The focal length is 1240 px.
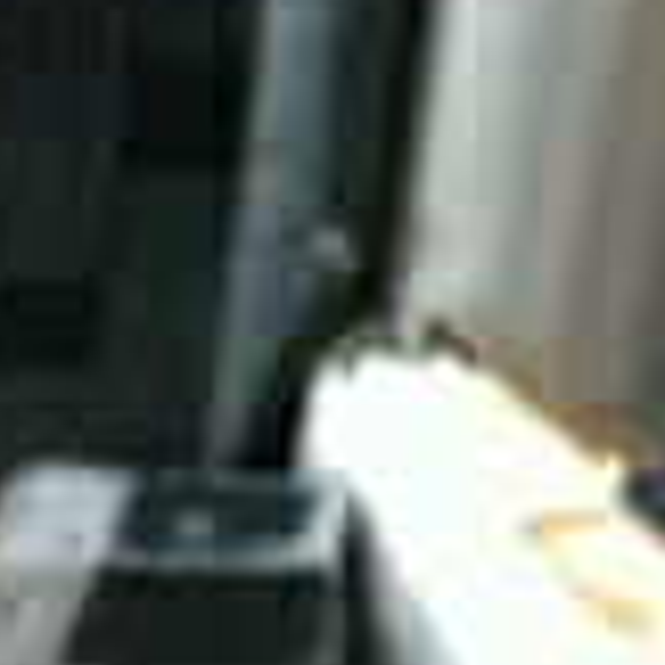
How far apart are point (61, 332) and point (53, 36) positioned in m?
0.082

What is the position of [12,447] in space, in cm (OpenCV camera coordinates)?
(-9.1, 3.3, 36.2)

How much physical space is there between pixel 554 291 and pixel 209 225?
0.139 m

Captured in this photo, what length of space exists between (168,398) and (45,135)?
0.093 meters

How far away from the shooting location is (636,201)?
1.382 feet

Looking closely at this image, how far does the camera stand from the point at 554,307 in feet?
1.429

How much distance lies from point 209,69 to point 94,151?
3.7cm

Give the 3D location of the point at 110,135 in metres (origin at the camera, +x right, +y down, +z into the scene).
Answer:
(-0.057, -0.050, 0.330)

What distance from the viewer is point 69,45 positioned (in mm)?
313

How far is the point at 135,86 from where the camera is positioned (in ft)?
1.074

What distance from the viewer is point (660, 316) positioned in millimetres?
401

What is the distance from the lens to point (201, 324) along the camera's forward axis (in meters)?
0.371

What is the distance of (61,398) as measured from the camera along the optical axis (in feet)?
1.186

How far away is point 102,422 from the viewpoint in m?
0.373

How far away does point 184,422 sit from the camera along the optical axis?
0.387m

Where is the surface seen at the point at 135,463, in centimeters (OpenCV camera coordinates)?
(-6.0, 4.1, 38.7)

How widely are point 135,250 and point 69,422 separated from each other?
0.057 meters
